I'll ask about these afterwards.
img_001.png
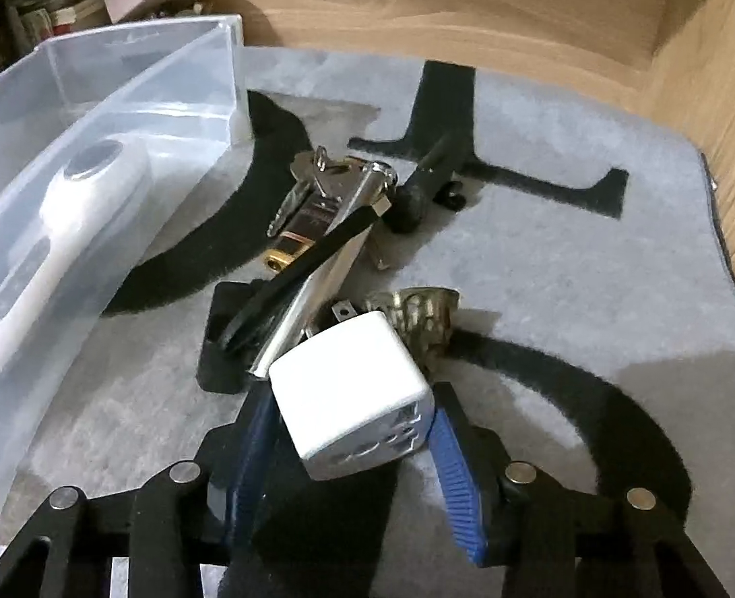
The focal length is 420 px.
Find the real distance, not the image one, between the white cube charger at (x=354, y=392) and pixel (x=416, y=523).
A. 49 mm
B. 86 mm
A

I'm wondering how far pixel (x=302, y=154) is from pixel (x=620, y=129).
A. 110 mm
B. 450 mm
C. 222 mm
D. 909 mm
C

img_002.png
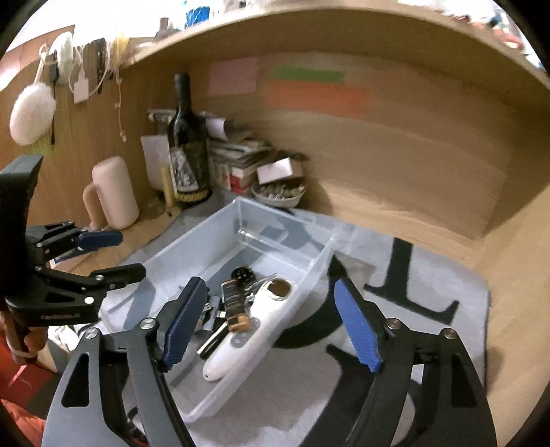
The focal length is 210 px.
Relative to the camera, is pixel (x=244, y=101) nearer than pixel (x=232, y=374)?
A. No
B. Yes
A

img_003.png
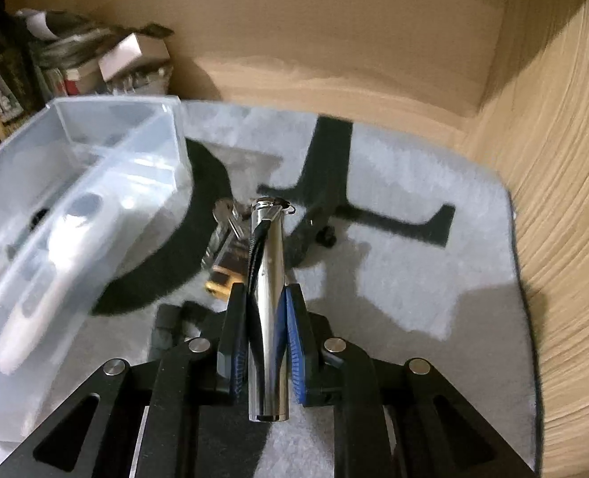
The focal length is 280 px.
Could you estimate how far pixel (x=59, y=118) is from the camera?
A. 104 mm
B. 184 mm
B

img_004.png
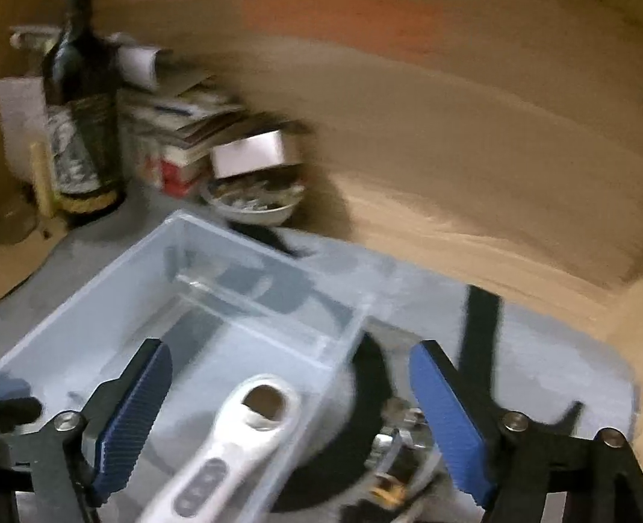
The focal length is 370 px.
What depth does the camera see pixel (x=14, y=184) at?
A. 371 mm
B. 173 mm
A

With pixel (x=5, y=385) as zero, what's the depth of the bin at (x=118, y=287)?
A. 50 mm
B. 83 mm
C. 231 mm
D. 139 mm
B

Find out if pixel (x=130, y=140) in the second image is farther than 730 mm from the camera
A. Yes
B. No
B

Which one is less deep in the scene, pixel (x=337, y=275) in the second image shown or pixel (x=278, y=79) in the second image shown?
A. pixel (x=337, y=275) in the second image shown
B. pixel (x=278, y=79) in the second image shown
A

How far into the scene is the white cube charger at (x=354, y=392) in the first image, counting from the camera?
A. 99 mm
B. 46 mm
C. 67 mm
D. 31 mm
A

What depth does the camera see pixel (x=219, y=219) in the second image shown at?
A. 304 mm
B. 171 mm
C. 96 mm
A

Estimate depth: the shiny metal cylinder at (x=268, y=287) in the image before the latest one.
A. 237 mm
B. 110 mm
B

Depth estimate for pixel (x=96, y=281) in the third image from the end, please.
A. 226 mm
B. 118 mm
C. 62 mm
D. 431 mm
B

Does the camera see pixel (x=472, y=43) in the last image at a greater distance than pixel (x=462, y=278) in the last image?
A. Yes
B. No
B

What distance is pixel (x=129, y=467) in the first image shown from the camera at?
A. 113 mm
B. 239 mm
A

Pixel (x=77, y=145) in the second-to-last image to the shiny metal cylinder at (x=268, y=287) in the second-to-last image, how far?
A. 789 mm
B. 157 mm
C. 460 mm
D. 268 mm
D

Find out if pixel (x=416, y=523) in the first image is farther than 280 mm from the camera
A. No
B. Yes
A

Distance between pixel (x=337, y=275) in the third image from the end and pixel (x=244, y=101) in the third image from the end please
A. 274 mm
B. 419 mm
B

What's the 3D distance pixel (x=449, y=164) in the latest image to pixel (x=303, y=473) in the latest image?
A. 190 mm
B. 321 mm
B

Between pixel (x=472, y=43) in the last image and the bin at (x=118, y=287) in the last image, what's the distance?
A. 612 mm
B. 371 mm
B

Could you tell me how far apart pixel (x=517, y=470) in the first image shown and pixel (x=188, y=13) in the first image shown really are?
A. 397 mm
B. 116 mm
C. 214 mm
A

